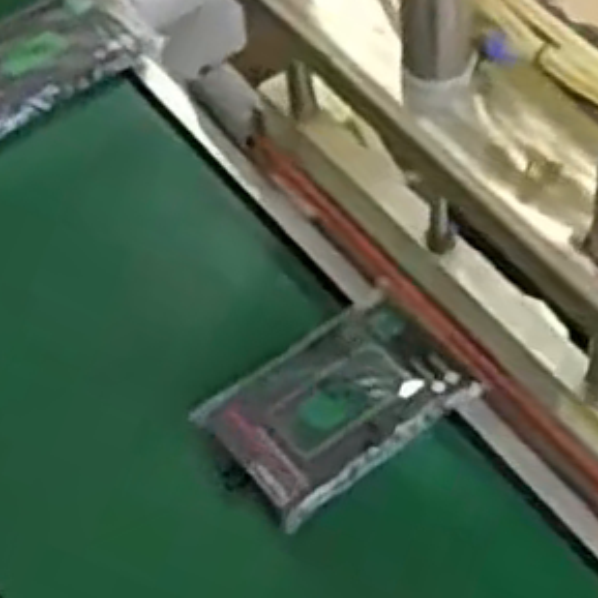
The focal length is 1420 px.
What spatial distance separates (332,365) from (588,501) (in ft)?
0.534

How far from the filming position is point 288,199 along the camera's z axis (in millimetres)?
890

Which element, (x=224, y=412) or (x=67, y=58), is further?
(x=67, y=58)

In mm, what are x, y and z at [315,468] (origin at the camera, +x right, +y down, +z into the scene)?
(9, 93, 773)

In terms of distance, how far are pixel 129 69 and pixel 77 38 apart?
0.040 m

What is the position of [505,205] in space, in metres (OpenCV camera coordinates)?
(0.095, -0.043, 0.643)

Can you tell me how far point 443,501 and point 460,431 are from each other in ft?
0.143

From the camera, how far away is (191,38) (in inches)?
50.40

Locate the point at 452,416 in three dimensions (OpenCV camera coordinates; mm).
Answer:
(86, 66, 792)

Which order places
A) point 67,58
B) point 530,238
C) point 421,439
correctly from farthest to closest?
point 67,58 → point 421,439 → point 530,238

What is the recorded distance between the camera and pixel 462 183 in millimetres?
660

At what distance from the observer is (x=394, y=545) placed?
29.78 inches

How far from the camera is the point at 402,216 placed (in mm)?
807

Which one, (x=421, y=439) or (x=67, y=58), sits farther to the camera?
(x=67, y=58)

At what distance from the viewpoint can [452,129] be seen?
66.8cm

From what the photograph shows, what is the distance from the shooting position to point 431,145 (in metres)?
0.668

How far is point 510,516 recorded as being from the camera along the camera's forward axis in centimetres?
76.3

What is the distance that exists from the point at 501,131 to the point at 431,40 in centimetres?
6.4

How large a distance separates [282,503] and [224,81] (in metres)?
0.325

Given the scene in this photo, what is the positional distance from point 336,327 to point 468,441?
0.105m

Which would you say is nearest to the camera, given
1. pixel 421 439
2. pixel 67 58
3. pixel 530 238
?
pixel 530 238

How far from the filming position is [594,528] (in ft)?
2.471

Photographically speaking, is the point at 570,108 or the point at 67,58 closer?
the point at 570,108
